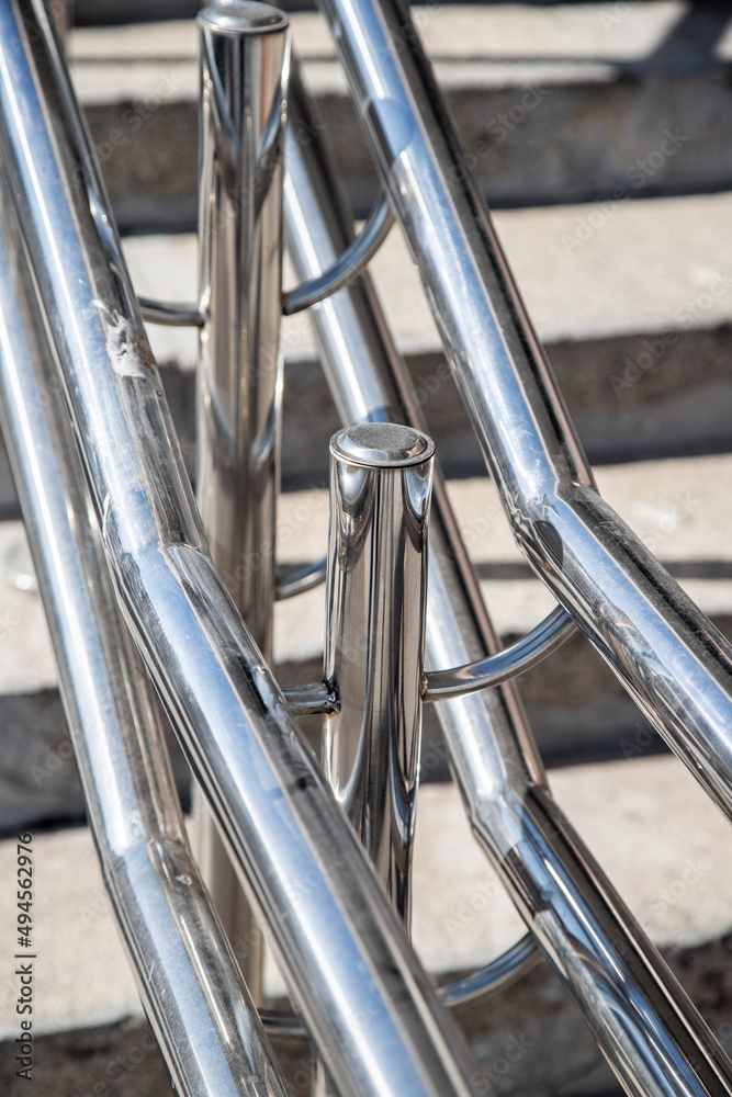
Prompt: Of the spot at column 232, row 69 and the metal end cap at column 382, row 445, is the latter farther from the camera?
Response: No

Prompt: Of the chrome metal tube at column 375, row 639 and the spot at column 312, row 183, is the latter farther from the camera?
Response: Yes

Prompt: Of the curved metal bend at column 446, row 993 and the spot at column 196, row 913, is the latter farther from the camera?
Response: No

